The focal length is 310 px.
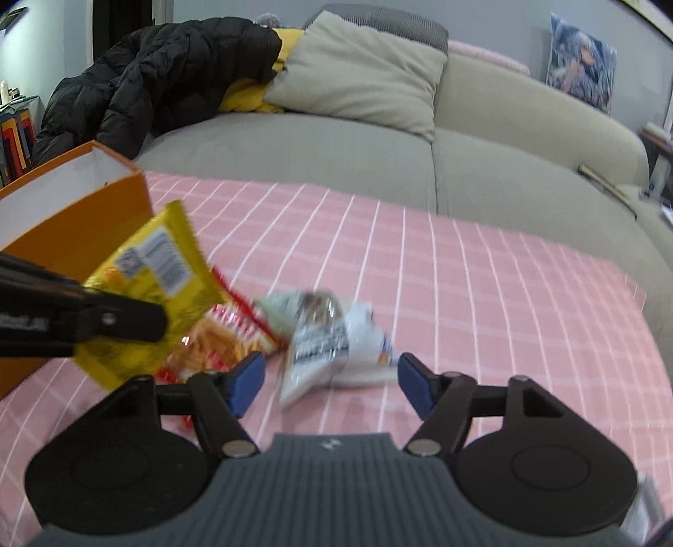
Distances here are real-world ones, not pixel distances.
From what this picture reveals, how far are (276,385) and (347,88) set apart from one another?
2.409 feet

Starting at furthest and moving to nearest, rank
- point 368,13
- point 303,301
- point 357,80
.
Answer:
point 368,13, point 357,80, point 303,301

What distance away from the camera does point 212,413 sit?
6.9cm

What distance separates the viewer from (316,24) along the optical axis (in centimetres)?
73.0

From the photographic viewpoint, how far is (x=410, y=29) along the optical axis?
760 millimetres

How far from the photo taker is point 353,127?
2.213 ft

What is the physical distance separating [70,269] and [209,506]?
0.824 ft

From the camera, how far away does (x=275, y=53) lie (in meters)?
0.614

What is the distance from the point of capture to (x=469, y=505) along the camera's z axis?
38mm

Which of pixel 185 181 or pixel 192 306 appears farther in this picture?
pixel 185 181

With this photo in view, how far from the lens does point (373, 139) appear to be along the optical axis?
0.636 meters

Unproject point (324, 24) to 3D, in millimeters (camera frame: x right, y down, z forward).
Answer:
(-26, -793, 723)

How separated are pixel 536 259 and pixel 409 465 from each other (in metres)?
0.423

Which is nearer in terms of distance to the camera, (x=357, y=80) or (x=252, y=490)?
(x=252, y=490)

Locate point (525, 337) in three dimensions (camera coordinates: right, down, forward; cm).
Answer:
(18.8, 5.3, 26.4)

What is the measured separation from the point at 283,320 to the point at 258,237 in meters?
0.162

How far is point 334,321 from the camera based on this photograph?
0.629 feet

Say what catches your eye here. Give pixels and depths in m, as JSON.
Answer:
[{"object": "white packet", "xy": [332, 337], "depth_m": 0.186}, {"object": "grey sofa", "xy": [337, 160], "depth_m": 0.539}, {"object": "black jacket", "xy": [147, 80], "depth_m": 0.491}, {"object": "cushion", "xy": [358, 76], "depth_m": 0.691}]
